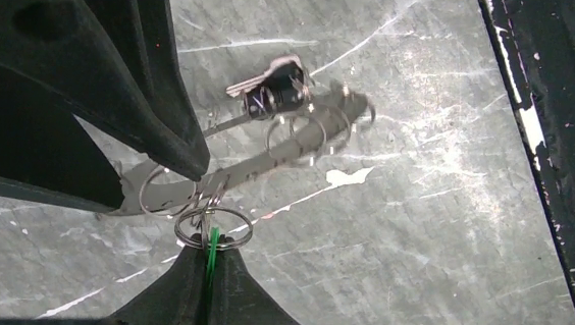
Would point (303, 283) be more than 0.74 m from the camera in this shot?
No.
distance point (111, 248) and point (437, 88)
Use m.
About 0.264 m, straight-line.
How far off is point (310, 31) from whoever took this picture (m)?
I'd estimate 0.302 m.
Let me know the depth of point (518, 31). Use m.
Close to 0.314 m.
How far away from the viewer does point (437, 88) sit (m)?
It's 0.318 m away.
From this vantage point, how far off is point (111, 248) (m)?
0.324 m.
